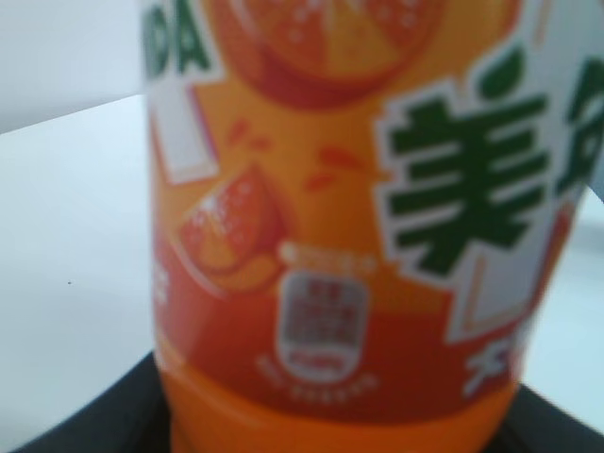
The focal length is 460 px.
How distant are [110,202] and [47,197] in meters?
0.043

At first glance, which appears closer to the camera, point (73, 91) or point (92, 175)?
point (92, 175)

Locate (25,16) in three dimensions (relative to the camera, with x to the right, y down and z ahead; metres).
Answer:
(-0.296, -0.209, 0.494)

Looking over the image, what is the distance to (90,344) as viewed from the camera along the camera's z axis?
246 mm

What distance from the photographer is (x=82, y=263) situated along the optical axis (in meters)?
0.295

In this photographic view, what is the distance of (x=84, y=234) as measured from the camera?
1.048 feet

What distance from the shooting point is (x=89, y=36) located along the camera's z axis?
541 mm

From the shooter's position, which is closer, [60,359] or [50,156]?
[60,359]

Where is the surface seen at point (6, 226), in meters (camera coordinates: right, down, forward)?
(-0.198, 0.009, 0.310)

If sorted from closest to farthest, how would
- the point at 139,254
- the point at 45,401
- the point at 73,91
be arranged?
1. the point at 45,401
2. the point at 139,254
3. the point at 73,91

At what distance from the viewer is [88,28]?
539 mm

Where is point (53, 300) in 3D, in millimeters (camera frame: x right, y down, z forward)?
(-142, 49, 265)

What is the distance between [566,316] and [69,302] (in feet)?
0.935

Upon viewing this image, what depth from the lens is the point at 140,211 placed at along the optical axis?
14.06 inches

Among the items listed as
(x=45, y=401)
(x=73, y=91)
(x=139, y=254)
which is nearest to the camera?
(x=45, y=401)

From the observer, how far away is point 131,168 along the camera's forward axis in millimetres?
411

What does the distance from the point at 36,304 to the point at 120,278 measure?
47 millimetres

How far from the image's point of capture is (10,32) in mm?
488

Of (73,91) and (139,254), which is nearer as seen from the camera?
(139,254)

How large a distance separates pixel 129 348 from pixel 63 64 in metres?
0.409

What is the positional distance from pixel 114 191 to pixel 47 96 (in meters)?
0.229

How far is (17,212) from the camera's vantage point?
32.5 centimetres

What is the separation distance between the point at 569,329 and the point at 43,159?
1.333 ft
